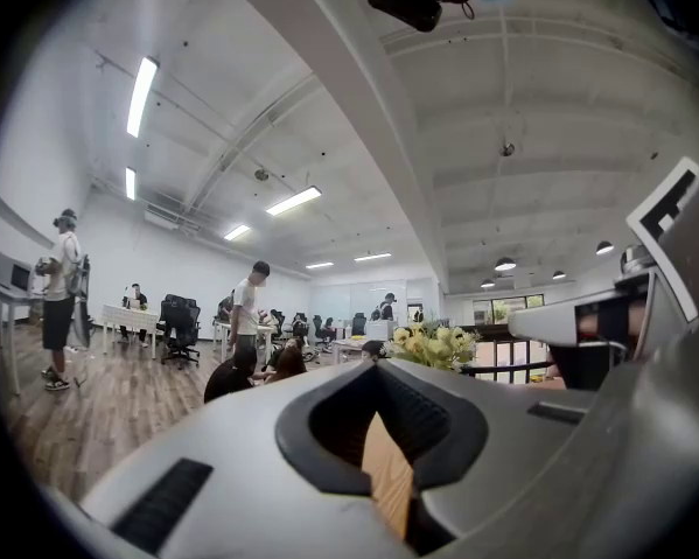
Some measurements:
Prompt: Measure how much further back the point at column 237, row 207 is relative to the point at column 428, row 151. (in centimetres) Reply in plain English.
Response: The gap is 156 centimetres.

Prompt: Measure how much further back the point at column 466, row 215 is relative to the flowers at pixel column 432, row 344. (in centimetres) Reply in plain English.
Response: The gap is 321 centimetres.

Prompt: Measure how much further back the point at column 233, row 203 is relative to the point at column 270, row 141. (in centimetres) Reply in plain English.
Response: The gap is 150 centimetres.

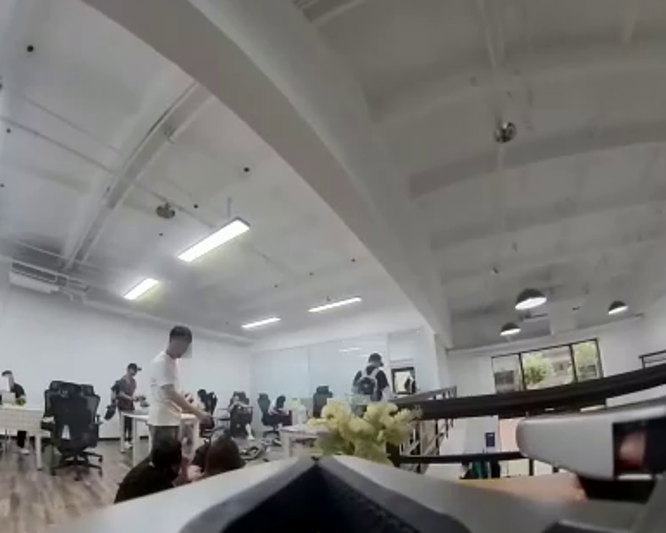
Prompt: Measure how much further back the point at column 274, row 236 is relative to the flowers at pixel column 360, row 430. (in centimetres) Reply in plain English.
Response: The gap is 369 centimetres.

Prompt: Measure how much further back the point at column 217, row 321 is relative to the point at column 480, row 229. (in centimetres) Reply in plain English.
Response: The gap is 171 centimetres.

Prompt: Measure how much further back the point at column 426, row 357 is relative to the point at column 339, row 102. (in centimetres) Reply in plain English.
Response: The gap is 334 centimetres.

